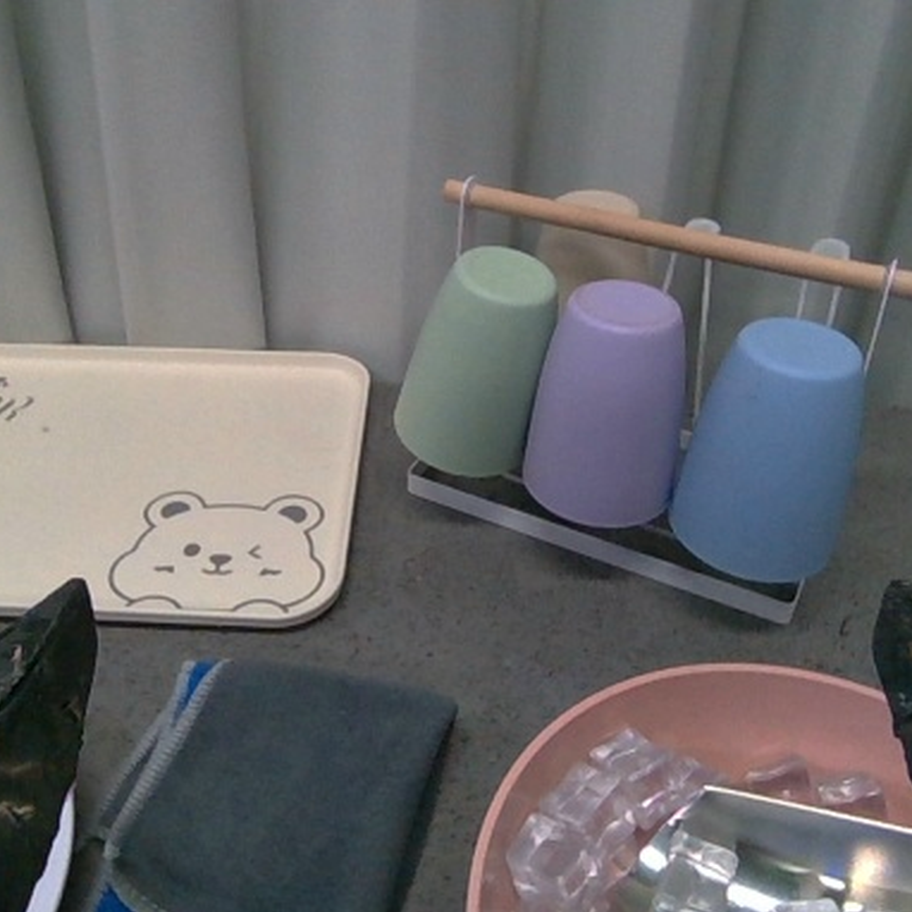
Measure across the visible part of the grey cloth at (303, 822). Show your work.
Physical size ≈ 12.5 cm
Opposite edges: (118, 788), (416, 844)
Size in pixels = √((416 − 118)² + (844 − 788)²) = 303 px
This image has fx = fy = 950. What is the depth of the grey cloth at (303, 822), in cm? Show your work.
Depth = focal length × physical size / size in pixels = 950 × 12.5 / 303 = 39.2 cm
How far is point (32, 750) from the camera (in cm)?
8.5
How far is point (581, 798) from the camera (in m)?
0.31
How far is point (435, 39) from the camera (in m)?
0.57
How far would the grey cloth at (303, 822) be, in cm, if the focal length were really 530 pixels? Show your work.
Depth = focal length × physical size / size in pixels = 530 × 12.5 / 303 = 21.9 cm
